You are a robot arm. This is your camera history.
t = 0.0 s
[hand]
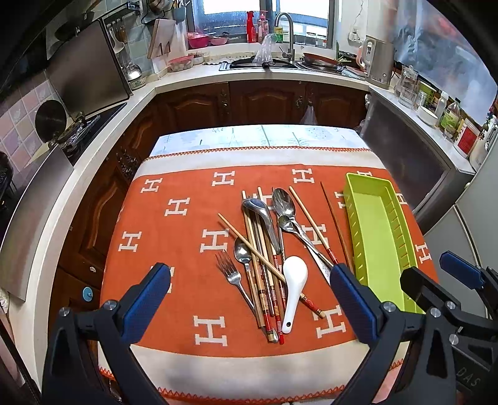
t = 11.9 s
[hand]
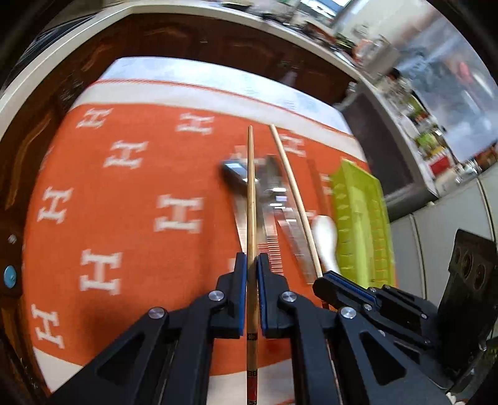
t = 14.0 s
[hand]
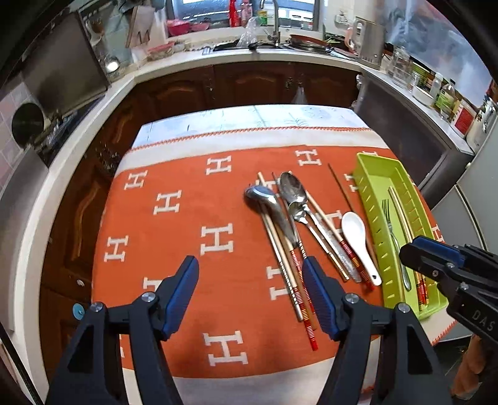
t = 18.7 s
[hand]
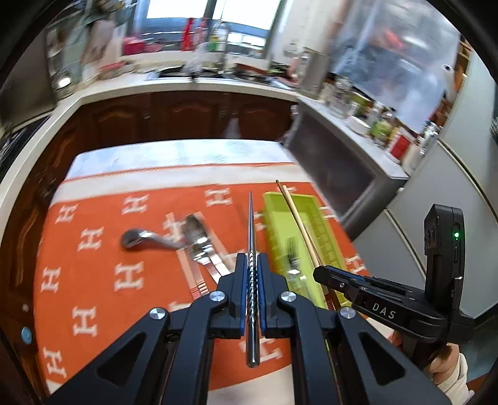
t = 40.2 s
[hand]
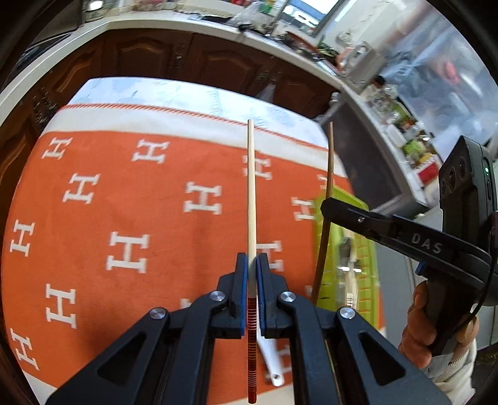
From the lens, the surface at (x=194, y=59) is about 21.4 in away.
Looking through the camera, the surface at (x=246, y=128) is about 13.7 in away.
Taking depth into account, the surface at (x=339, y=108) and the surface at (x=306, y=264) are 32.8 in apart.
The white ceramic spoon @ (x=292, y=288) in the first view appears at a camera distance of 9.8 in.
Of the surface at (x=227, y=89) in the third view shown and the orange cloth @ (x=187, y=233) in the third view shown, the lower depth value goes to the orange cloth @ (x=187, y=233) in the third view shown.
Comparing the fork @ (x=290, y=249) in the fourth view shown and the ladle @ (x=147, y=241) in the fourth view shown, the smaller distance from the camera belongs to the ladle.
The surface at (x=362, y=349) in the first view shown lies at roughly 7.6 in from the camera.
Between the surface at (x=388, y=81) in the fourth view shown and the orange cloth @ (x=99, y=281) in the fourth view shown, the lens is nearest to the orange cloth @ (x=99, y=281) in the fourth view shown.
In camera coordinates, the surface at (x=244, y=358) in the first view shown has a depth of 8.0 in.
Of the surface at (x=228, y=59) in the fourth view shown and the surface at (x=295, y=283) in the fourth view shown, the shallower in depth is the surface at (x=295, y=283) in the fourth view shown.
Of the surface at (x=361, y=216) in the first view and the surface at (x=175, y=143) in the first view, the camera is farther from the surface at (x=175, y=143) in the first view.
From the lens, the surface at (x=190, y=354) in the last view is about 1.7 in away.
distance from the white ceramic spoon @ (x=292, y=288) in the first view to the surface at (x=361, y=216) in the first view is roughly 8.1 in
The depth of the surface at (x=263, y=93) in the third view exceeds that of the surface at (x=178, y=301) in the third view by 26.7 in.
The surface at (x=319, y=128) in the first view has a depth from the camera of 21.4 in.
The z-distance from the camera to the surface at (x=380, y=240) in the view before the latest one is 22.8 in.
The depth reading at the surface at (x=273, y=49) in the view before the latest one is 41.4 in.
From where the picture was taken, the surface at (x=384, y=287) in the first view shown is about 9.6 in away.
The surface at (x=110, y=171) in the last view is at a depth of 7.9 in.
